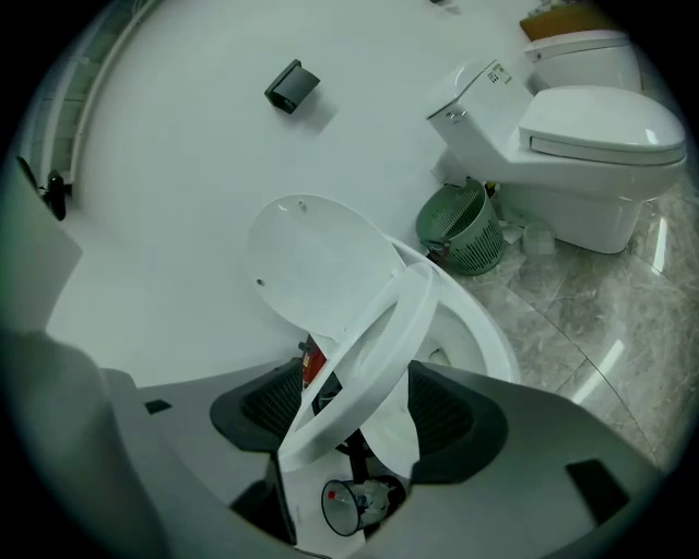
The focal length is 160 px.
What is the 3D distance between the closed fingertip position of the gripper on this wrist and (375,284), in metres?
0.354

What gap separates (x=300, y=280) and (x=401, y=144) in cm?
70.8

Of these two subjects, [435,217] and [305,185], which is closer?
[305,185]

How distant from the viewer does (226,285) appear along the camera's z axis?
2.596ft

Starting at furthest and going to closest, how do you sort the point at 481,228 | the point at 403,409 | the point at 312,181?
1. the point at 312,181
2. the point at 481,228
3. the point at 403,409

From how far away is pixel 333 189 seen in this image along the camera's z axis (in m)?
0.656

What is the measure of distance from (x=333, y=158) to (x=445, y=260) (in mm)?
629

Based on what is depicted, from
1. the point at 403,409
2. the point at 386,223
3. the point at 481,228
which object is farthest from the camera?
the point at 386,223

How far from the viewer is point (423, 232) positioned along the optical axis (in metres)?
0.728

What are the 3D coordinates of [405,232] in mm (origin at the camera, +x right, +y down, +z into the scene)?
(272, -243, 797)

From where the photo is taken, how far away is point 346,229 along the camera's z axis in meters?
0.398

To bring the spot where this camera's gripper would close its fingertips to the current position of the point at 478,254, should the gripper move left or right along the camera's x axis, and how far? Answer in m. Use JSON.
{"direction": "right", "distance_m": 0.506}

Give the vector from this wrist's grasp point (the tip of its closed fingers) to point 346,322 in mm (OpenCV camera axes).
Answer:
(-9, 78, 390)

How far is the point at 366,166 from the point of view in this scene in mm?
625

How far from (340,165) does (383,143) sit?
0.214 metres

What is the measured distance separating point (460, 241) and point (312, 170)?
2.086ft

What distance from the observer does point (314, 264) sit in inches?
17.43

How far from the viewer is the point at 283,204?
1.236 ft

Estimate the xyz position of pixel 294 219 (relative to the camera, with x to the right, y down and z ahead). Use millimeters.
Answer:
(-147, -153, 395)

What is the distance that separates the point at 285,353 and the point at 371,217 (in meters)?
0.925

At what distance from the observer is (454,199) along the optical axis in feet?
2.306

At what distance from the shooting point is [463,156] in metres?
0.456

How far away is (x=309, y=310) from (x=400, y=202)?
62.5 centimetres

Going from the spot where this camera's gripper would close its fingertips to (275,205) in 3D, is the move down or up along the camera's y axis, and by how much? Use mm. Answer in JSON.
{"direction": "up", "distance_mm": 241}

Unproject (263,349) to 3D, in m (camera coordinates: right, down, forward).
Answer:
(-0.514, 0.409, 0.853)
